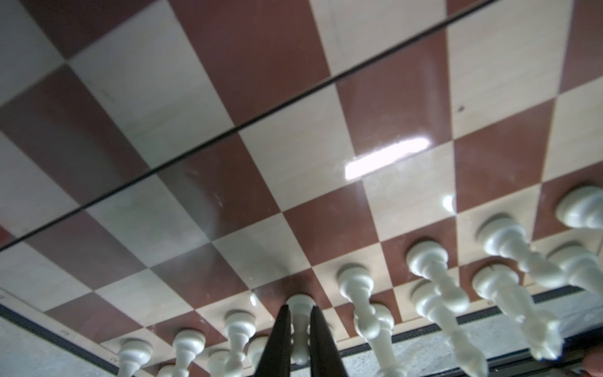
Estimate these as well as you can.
Question: Tell me how far into the scene the white pawn located at (298, 302) sits, measured from the camera.
[1] 10 inches
[2] 4 inches
[3] 6 inches
[4] 2 inches
Answer: 2

Question: Which is nearer to us in this shot, the spot at (501, 138) or the spot at (483, 309)?
[1] the spot at (483, 309)
[2] the spot at (501, 138)
Answer: 2

Question: i need the depth for the spot at (464, 216)
In inches, please. Round it.
Answer: 3 inches

